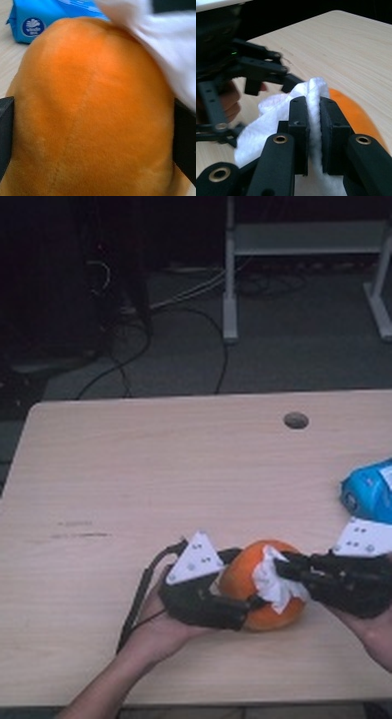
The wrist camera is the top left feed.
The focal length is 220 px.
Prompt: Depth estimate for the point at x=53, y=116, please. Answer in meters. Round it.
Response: 0.08 meters, roughly.

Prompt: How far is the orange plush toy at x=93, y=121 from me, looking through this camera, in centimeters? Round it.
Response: The orange plush toy at x=93, y=121 sits about 8 centimeters away.

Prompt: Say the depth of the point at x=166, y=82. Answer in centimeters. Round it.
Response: I'd estimate 8 centimeters.

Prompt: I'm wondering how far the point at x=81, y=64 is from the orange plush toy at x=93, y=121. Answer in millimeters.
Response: Around 21 millimeters, point to point.

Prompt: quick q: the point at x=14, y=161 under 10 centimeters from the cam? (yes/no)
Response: Yes.

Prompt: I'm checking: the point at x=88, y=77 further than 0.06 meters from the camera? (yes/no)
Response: Yes.

